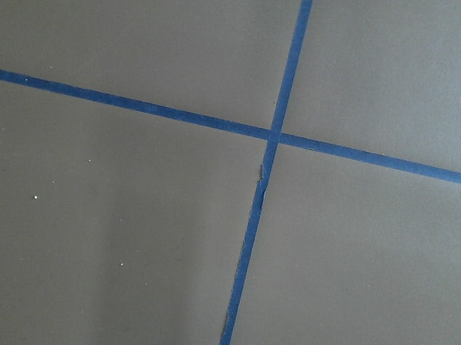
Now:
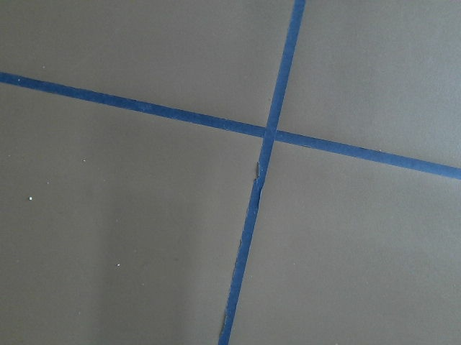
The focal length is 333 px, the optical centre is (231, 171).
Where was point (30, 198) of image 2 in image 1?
[35, 197]
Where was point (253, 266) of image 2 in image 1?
[255, 267]
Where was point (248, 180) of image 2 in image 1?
[252, 182]
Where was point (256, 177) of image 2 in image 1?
[260, 178]
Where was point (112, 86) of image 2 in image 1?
[119, 87]
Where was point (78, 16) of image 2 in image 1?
[85, 17]
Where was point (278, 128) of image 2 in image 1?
[282, 130]
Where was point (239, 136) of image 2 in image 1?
[243, 139]
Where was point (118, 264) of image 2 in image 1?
[121, 264]
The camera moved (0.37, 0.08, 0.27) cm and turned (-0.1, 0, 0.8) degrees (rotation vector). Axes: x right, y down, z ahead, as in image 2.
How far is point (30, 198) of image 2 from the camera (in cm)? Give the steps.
Same point in image 1: (35, 197)
Lens distortion: small
With the camera's turn undone = (35, 197) rotated by (0.1, 0, -0.8) degrees = (35, 199)
Parallax in x = 35 - 30 = 5 px, too small to triangulate
Estimated depth ≈ 32.1 cm
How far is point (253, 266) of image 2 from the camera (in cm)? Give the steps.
Same point in image 1: (255, 267)
Lens distortion: small
With the camera's turn undone = (255, 267) rotated by (0.1, 0, -0.8) degrees = (256, 266)
Parallax in x = 256 - 253 = 3 px, too small to triangulate
Estimated depth ≈ 32.0 cm
